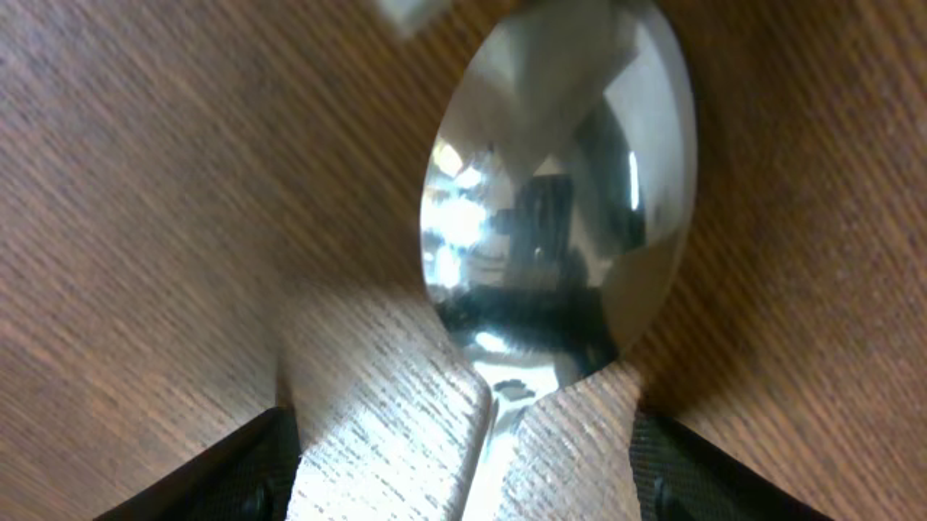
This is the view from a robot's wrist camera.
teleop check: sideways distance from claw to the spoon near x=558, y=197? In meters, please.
That's 0.016 meters to the right.
